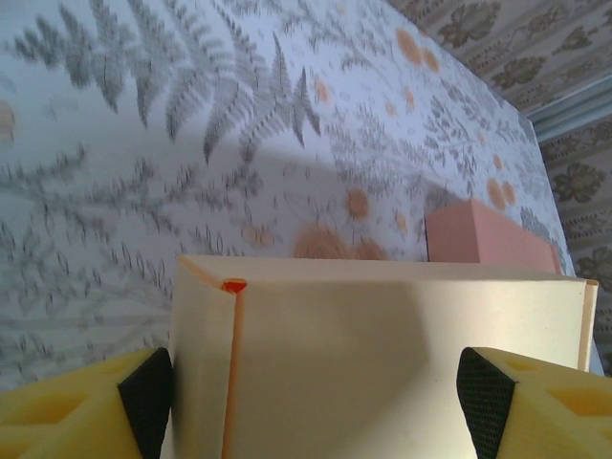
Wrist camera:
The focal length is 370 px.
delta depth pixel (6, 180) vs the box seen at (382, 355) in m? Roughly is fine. 0.03 meters behind.
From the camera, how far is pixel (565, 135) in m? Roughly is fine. Estimated at 0.62 meters.
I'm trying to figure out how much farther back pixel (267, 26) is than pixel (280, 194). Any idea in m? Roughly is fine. 0.03 meters farther.
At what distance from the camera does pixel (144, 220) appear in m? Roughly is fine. I'd estimate 0.15 meters.
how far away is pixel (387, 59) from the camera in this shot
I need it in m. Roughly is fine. It's roughly 0.33 meters from the lens.
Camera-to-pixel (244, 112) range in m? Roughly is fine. I'd estimate 0.20 meters.
